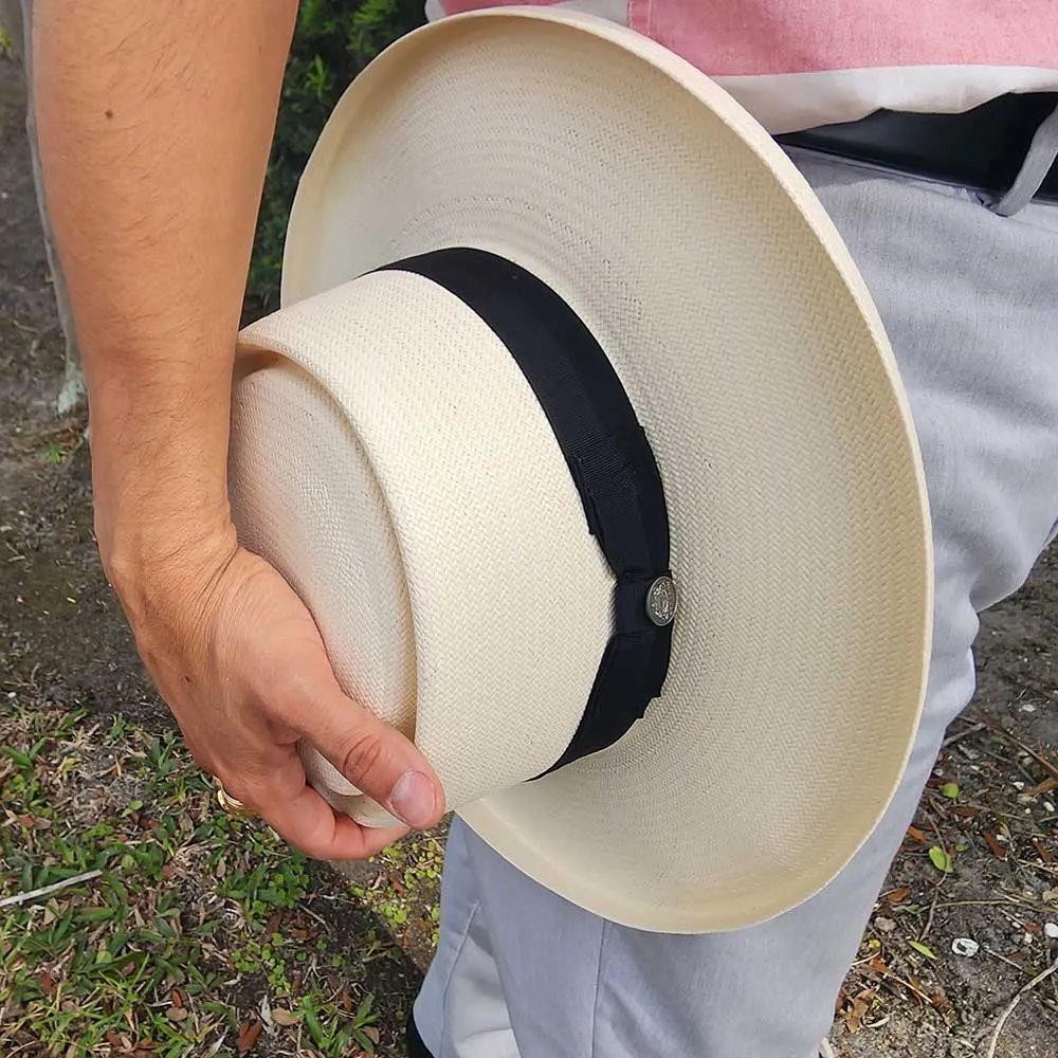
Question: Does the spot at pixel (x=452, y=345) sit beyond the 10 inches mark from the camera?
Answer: Yes

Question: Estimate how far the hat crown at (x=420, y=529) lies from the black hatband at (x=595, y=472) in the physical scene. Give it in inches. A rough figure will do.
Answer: Approx. 3 inches

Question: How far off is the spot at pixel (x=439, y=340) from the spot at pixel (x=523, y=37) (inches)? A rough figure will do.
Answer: Approx. 4 inches

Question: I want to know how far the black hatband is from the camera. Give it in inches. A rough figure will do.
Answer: Approx. 25 inches

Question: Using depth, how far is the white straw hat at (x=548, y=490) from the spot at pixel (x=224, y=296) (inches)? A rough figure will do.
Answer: Approx. 5 inches

